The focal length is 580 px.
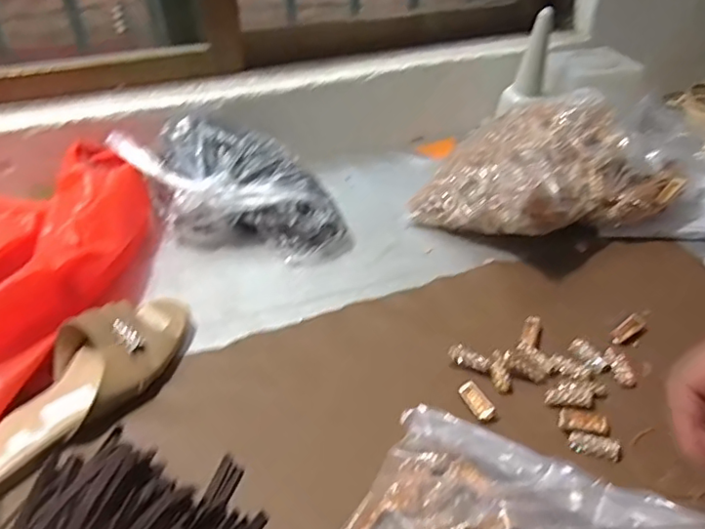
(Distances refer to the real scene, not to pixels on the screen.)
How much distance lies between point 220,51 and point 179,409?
50.1 centimetres

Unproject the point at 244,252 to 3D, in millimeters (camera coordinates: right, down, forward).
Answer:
(-126, -14, 670)

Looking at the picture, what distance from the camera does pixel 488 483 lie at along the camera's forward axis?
0.418m

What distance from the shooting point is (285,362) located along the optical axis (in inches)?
21.04

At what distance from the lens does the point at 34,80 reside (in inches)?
28.27

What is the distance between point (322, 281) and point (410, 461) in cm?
25.6

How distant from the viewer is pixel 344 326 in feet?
1.883

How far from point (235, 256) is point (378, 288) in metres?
0.172

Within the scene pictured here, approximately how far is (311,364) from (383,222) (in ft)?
0.802

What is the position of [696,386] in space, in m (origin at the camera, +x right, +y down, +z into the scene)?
(0.194, 0.068, 0.326)

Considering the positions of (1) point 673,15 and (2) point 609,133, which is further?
(1) point 673,15

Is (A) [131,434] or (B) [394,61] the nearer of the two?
(A) [131,434]

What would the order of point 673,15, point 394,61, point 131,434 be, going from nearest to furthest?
point 131,434 → point 394,61 → point 673,15

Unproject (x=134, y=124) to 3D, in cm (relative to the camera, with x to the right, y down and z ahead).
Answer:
(-27.7, -17.7, 72.6)

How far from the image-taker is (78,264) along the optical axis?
539 mm

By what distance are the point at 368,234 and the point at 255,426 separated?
0.289 meters

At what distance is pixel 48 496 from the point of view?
380 millimetres

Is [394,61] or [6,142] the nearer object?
[6,142]

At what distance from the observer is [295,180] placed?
67.1cm

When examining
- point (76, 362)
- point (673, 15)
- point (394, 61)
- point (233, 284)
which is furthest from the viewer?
point (673, 15)

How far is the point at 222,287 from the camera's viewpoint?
2.046ft

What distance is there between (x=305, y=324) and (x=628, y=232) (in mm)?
402

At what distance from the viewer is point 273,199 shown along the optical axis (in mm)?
663
